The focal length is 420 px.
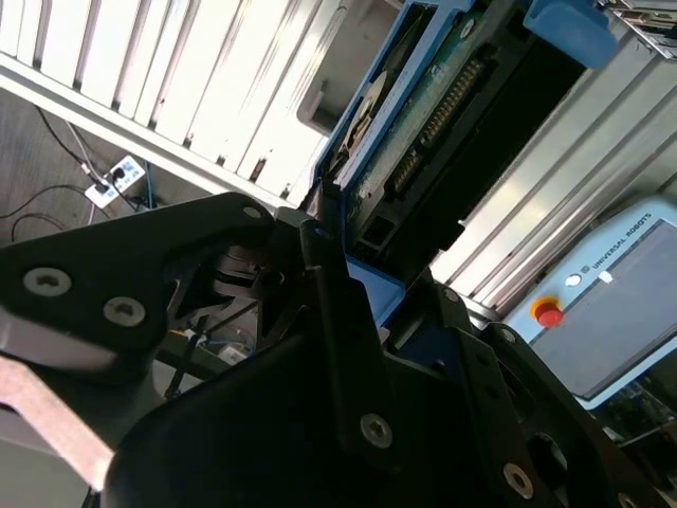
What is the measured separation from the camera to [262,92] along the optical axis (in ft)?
1.402

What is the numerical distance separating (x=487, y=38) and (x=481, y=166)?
1.21 inches

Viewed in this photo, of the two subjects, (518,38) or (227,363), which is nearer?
(518,38)

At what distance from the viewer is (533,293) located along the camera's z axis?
1.674ft

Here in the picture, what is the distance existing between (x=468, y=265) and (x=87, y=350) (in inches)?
20.30

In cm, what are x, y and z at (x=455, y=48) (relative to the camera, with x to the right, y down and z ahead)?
(3.3, -5.6, 11.5)

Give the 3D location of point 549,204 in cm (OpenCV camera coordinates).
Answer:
(24.7, -5.5, 48.5)

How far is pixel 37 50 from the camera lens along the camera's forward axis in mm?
412

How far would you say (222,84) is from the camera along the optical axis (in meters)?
0.424

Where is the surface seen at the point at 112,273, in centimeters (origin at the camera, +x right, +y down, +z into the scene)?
(-3.9, 0.4, 7.4)

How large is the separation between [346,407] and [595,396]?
68.8 centimetres

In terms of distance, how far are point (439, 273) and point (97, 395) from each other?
505 millimetres

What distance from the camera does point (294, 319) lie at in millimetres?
96

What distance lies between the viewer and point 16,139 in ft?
4.371

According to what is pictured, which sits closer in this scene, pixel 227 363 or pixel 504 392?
pixel 504 392

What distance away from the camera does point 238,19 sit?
0.392 m

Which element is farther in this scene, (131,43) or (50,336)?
(131,43)

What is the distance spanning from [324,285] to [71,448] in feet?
0.172

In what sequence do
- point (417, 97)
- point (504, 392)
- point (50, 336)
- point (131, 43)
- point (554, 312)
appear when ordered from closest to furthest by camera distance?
point (50, 336) < point (504, 392) < point (417, 97) < point (131, 43) < point (554, 312)

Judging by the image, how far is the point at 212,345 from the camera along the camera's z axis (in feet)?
5.777

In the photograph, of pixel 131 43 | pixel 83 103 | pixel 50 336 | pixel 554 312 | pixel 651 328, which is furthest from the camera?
pixel 651 328

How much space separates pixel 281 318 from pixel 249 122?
1.260 ft

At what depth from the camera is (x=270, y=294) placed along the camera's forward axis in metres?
0.112
